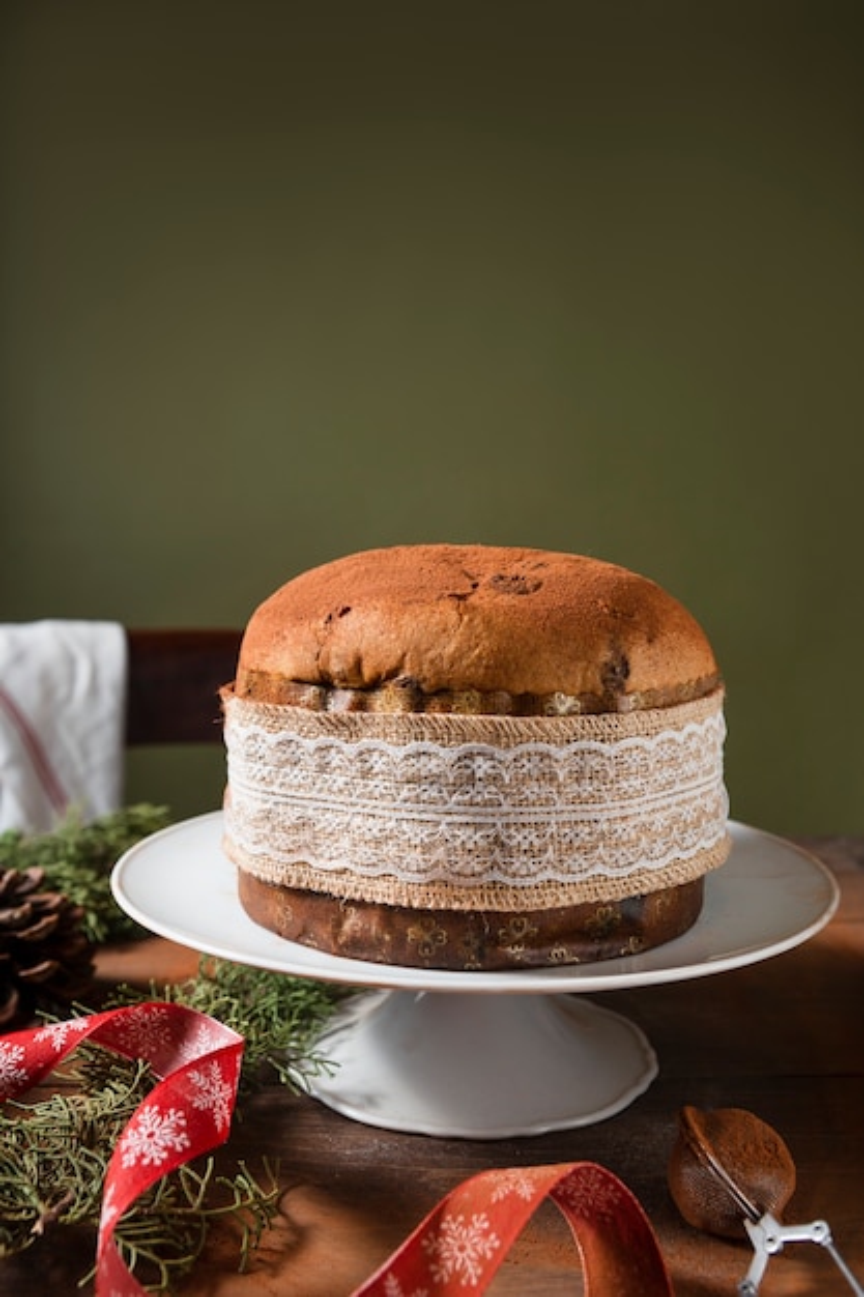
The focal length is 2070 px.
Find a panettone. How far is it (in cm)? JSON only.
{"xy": [473, 761], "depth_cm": 82.1}
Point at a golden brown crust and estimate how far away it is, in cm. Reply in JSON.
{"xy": [477, 628], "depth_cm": 82.9}
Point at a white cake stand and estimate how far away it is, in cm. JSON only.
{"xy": [479, 1018], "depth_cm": 89.4}
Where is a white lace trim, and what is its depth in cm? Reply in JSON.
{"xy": [471, 798], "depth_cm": 82.4}
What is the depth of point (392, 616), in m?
0.842
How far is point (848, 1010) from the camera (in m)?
0.979
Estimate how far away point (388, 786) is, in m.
0.830
